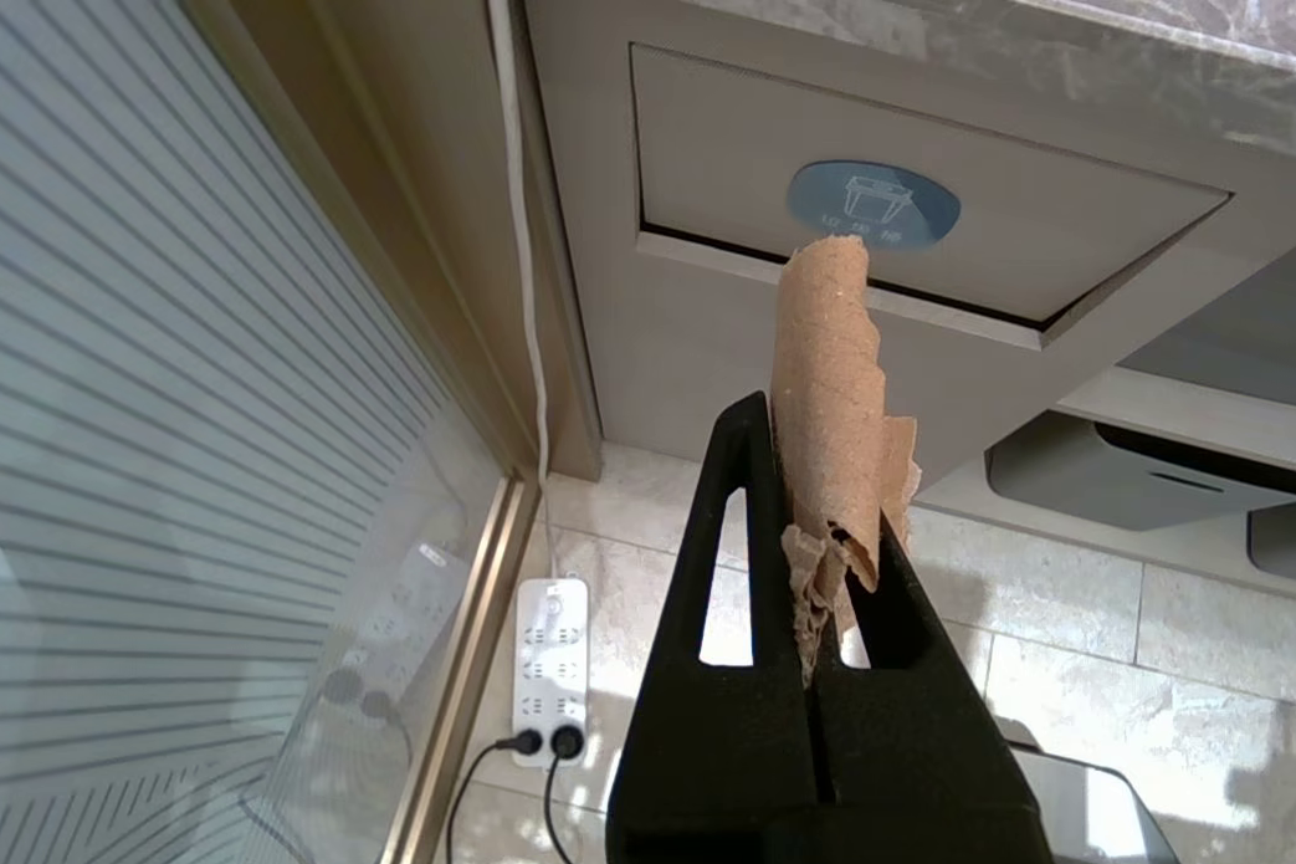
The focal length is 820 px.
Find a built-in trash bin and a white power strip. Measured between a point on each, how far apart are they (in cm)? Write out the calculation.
Built-in trash bin: pixel (903, 235), depth ≈ 51.3 cm
White power strip: pixel (551, 653), depth ≈ 103.8 cm
Difference across the image ≈ 50.3 cm
Depth difference = 103.8 - 51.3 = 52.5 cm
Distance = √(difference across the image² + depth difference²) = √(50.3² + 52.5²) = 72.7 cm
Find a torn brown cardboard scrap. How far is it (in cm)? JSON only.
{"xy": [830, 409], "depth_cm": 8.4}
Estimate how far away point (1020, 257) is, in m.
0.50
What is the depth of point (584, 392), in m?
0.85
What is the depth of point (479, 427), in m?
0.78
